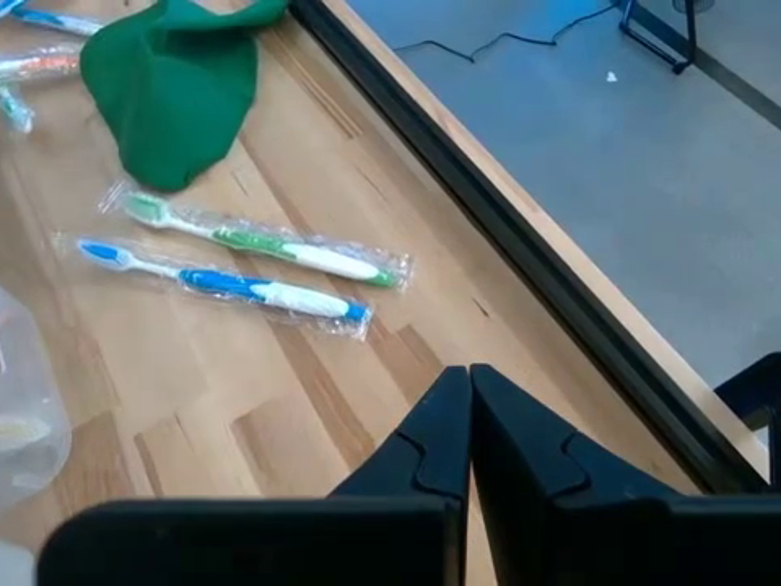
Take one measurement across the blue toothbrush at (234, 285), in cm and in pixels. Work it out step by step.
Real span ≈ 18.7 cm
Opposite edges: (79, 249), (370, 317)
Span in the image = √((370 - 79)² + (317 - 249)²) = 299 px
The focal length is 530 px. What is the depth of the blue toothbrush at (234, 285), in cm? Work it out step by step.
Distance from the camera = focal length × real span / span in the image = 530 × 18.7 / 299 = 33.1 cm
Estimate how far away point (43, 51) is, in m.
0.416
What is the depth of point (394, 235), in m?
0.336
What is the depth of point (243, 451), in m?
0.275
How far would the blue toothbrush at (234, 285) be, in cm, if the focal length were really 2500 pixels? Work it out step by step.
Distance from the camera = focal length × real span / span in the image = 2500 × 18.7 / 299 = 156.4 cm
